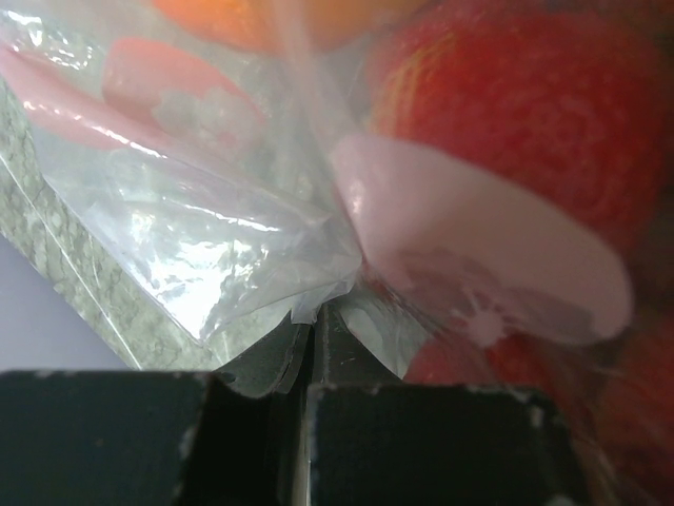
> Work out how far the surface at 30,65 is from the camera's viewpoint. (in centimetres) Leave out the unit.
15.7
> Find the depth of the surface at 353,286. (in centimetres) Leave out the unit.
13.4
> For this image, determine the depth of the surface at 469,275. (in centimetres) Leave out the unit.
9.0
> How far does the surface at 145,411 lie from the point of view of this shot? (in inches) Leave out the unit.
1.3
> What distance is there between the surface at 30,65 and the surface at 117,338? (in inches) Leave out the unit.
5.7
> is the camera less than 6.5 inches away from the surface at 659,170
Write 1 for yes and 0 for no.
1
